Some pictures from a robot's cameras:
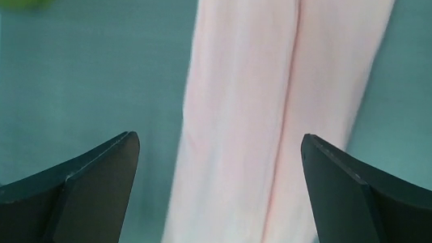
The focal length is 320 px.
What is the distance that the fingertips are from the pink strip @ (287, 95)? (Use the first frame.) Roughly 18.9 cm.
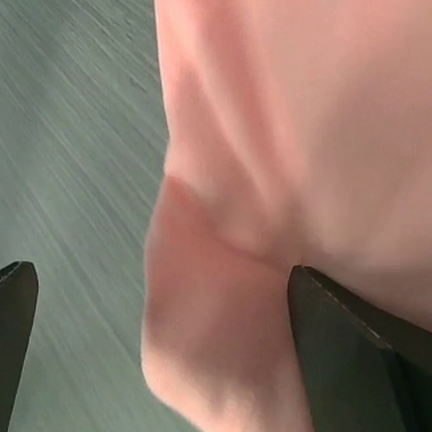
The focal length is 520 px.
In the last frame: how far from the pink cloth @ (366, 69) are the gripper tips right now Roughly 7.9 cm.
